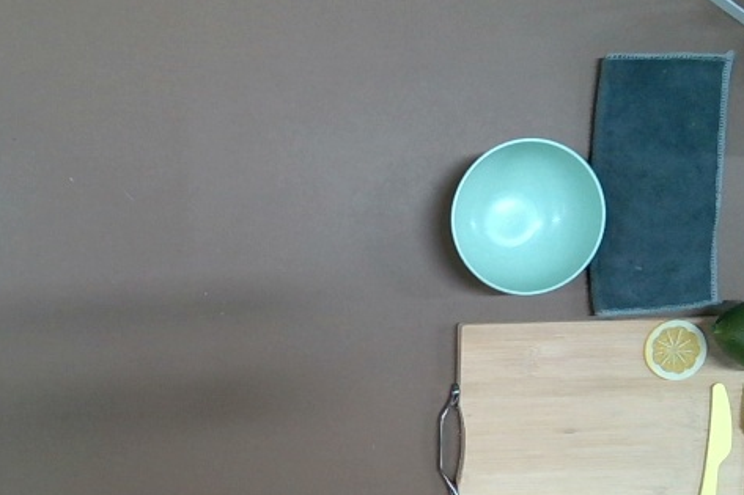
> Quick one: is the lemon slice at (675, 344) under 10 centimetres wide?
Yes.
